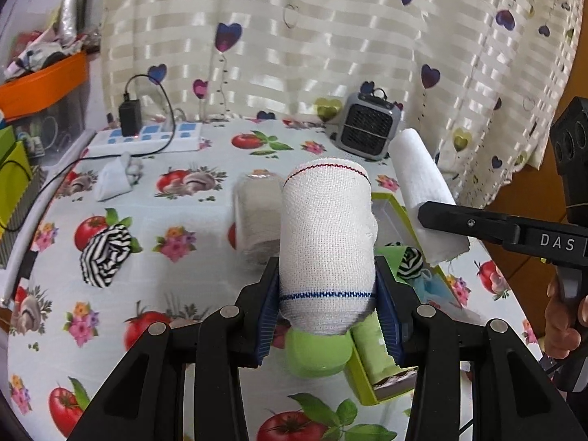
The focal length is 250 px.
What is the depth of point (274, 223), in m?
0.254
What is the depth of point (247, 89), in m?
0.505
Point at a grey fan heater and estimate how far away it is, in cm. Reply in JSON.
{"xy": [365, 126], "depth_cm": 50.1}
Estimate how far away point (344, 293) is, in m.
0.090
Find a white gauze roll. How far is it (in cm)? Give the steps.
Pixel: (329, 226)
Edge pixels: (280, 245), (373, 248)
Span in the image = √((373 - 280)² + (248 - 245)²) = 93 px
Real span ≈ 4.1 cm
Distance from the camera = focal length · real span / span in the image = 250 · 4.1 / 93 = 11.0 cm
